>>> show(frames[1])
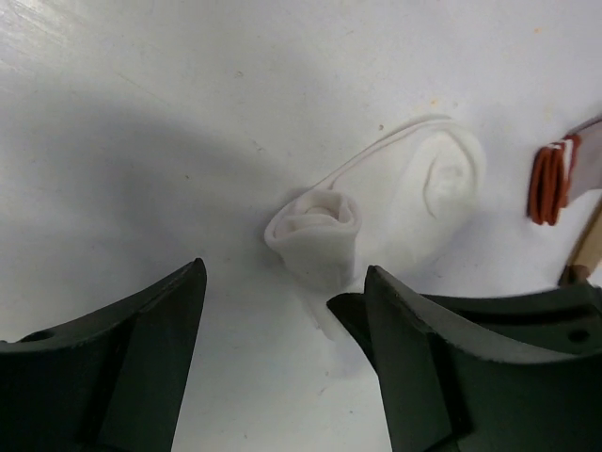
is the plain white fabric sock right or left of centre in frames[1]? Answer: right
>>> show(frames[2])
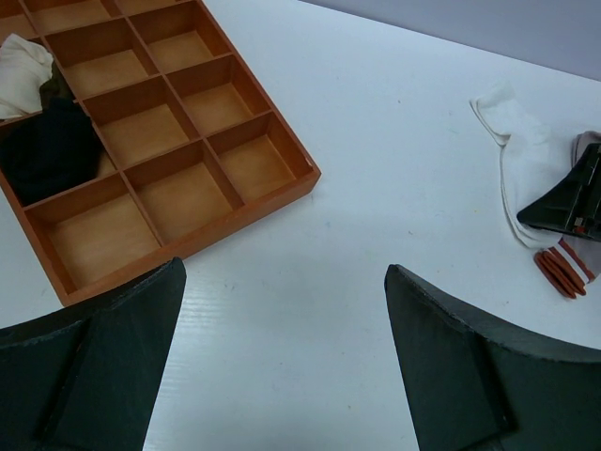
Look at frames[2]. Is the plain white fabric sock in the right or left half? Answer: left
